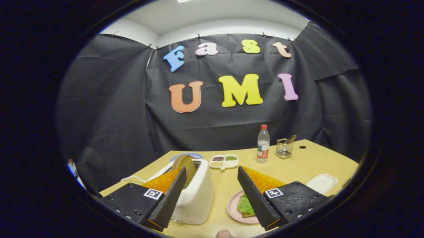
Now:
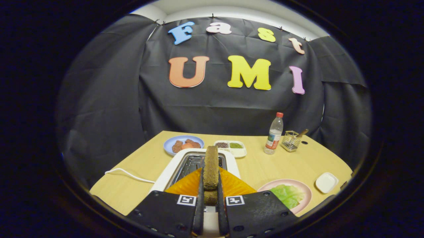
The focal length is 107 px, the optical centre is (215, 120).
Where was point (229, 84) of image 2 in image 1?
[223, 104]
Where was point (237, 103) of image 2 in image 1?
[233, 120]
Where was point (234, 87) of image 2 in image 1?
[228, 106]
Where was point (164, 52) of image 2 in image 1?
[164, 80]
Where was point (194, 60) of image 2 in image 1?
[190, 86]
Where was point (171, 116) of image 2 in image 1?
[177, 138]
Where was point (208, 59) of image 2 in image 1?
[201, 83]
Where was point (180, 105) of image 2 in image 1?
[184, 128]
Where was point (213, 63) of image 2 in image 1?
[207, 86]
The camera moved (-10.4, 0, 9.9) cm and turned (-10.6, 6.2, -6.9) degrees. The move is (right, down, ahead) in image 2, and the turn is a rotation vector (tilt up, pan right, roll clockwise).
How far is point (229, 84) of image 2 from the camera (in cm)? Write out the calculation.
Same point in image 1: (223, 104)
Lens distortion: too large to triangulate
Depth by eye ≈ 75.9 cm
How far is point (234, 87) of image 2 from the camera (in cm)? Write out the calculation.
Same point in image 1: (228, 106)
Lens distortion: too large to triangulate
Depth by eye ≈ 76.4 cm
